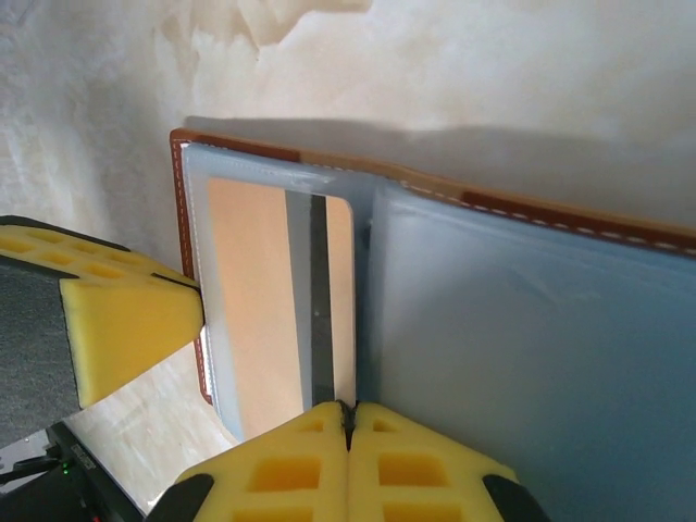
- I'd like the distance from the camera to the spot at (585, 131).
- ~0.064 m
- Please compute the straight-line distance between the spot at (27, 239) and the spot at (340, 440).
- ~0.112 m
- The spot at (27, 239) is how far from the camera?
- ~0.124 m
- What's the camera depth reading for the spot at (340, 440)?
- ~0.074 m
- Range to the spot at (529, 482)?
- ~0.073 m
